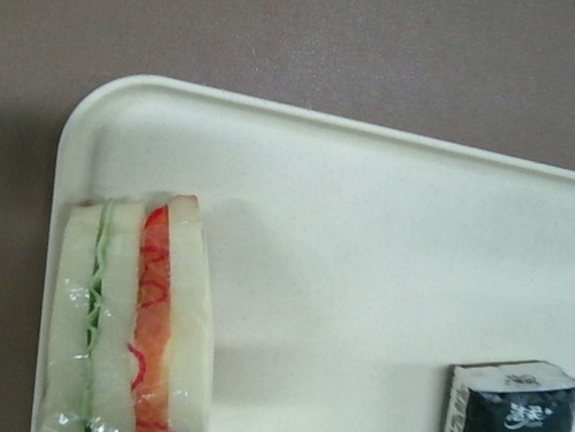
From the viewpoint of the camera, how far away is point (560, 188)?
0.821 ft

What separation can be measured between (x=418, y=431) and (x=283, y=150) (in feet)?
0.514

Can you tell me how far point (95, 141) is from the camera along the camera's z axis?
0.683 feet

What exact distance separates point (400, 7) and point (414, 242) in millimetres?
101

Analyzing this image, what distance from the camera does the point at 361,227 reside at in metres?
0.236

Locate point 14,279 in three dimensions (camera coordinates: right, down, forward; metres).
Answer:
(-0.113, 0.026, 0.211)

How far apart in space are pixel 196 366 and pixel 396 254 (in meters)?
0.119

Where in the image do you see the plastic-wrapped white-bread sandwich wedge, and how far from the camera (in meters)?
(125, 342), 0.155 meters

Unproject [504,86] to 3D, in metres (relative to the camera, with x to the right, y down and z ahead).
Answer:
(0.096, -0.057, 0.237)

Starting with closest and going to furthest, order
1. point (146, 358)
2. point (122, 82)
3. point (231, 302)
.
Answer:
point (146, 358)
point (122, 82)
point (231, 302)

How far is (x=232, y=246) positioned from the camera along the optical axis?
22.6 cm

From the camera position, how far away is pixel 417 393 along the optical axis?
253mm

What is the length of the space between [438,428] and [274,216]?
0.140 metres

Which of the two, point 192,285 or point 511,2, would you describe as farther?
point 511,2

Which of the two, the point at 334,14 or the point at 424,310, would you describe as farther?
the point at 424,310

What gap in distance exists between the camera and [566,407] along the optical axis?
9.39 inches

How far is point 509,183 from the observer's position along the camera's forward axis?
0.805 feet

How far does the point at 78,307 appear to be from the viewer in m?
0.161
